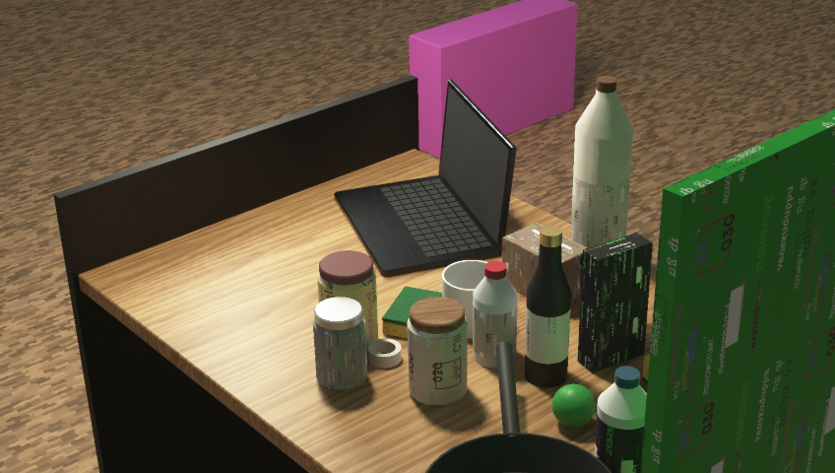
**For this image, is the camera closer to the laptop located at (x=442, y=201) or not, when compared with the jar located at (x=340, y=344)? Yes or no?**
No.

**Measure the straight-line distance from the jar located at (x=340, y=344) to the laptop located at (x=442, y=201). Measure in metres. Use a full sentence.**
A straight line from the jar located at (x=340, y=344) to the laptop located at (x=442, y=201) would be 0.57 metres long.

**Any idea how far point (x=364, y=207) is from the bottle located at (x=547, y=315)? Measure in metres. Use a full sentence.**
The segment joining point (x=364, y=207) and the bottle located at (x=547, y=315) has a length of 0.60 metres.

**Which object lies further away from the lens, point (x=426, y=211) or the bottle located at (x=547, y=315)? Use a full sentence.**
Between the bottle located at (x=547, y=315) and point (x=426, y=211), the one that lies farther from the camera is point (x=426, y=211).

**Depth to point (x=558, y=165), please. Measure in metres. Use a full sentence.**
From the viewpoint of this photo, point (x=558, y=165) is 4.03 metres away.

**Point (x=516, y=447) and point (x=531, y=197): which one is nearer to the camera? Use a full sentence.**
In the depth comparison of point (x=516, y=447) and point (x=531, y=197), the closer one is point (x=516, y=447).

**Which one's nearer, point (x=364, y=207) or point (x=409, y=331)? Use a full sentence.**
Between point (x=364, y=207) and point (x=409, y=331), the lens is nearest to point (x=409, y=331).

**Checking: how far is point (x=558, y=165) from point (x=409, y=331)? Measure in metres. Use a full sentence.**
The distance of point (x=558, y=165) from point (x=409, y=331) is about 2.31 metres.

